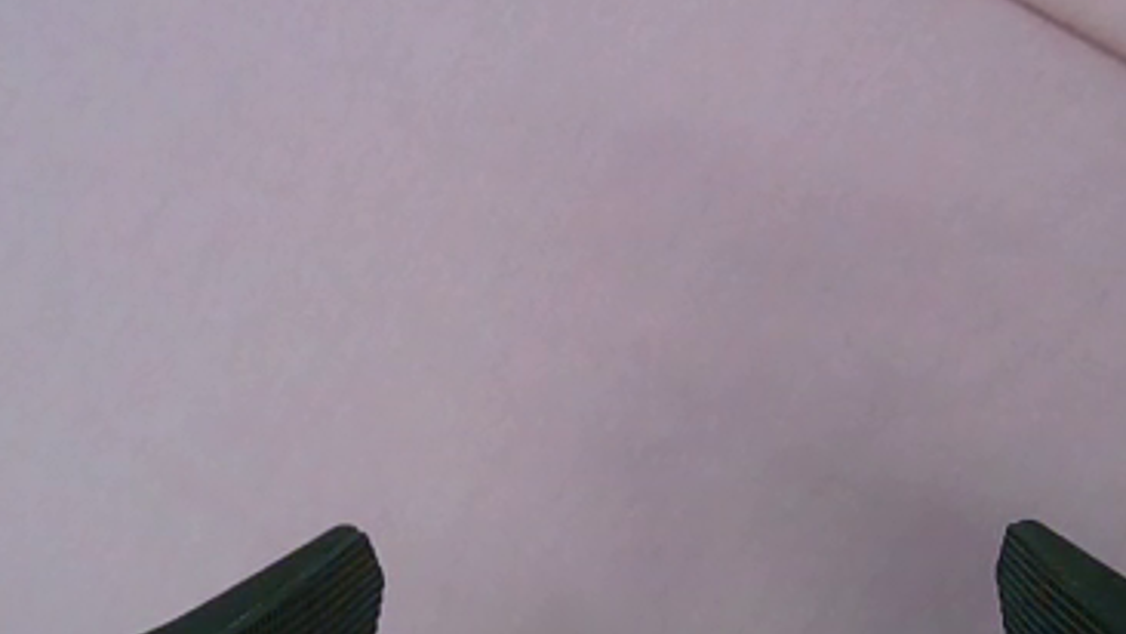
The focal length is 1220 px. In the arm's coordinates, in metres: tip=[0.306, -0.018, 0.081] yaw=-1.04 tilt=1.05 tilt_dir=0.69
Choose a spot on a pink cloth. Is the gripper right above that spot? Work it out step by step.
Pink cloth: pixel (675, 140)
Spot straight below the gripper: (805, 562)
Offset right in the picture ≈ -0.022 m
Offset up in the picture ≈ 0.079 m
Picture right, in the arm's axes = (cos(yaw), sin(yaw)) = (cos(-1.04), sin(-1.04)) = (0.506, -0.862)
Picture up, in the arm's axes = (-sin(yaw), cos(yaw)) = (0.862, 0.506)
Move = offset right × picture right + offset up × picture up = -0.022 × (0.506, -0.862) + 0.079 × (0.862, 0.506) = (0.057, 0.059) m
Target = tip + move = (0.306, -0.018) + (0.057, 0.059) = (0.363, 0.041) m
Length of the move = √(0.057² + 0.059²) = 0.082 m
Lined up (within 0.02 m)? 0.082 ≥ 0.02, so no
